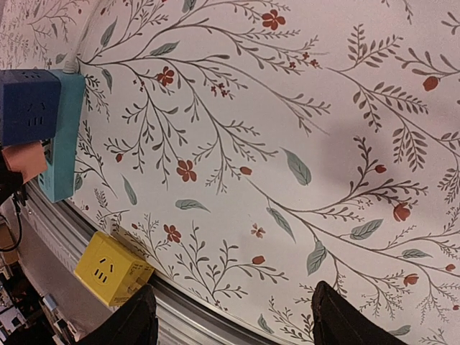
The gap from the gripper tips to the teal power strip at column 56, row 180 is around 258 millimetres.
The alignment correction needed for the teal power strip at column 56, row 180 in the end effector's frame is 207 millimetres left and 23 millimetres down.
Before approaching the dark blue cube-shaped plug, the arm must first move 170 millimetres left and 85 millimetres up.
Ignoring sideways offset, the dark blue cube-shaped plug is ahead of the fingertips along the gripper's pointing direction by 103 millimetres.
